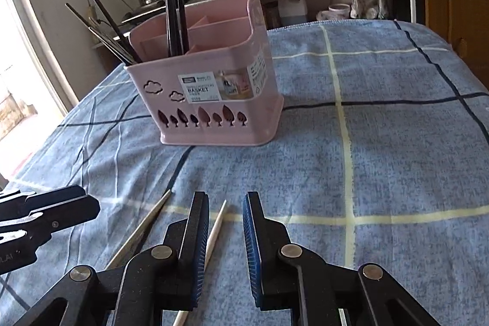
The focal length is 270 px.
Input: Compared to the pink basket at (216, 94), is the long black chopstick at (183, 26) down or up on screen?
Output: Up
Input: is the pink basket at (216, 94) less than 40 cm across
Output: Yes
